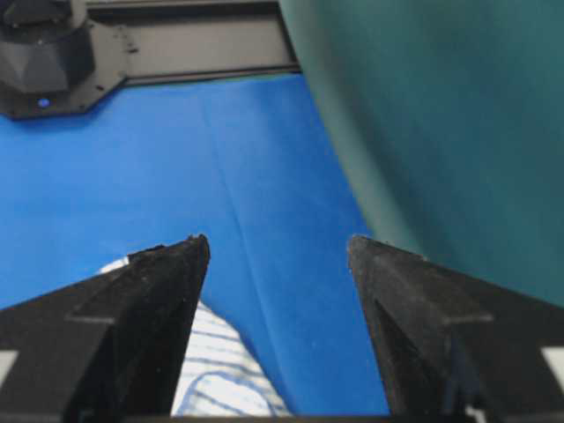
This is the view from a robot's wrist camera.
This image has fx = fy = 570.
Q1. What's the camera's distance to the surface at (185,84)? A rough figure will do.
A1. The z-distance from the camera to the surface at (185,84) is 76 cm.

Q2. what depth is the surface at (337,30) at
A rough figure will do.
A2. The distance from the camera to the surface at (337,30) is 72 cm.

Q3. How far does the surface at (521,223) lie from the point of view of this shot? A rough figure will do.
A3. The camera's distance to the surface at (521,223) comes out to 47 cm.

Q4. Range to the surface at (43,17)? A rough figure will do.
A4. The estimated depth of the surface at (43,17) from the camera is 66 cm.

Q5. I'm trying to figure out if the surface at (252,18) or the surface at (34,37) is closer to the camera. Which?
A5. Comparing how far the surface at (252,18) and the surface at (34,37) are from the camera, the nearer is the surface at (34,37).

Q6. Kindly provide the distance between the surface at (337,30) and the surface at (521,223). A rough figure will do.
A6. The surface at (337,30) and the surface at (521,223) are 37 cm apart.

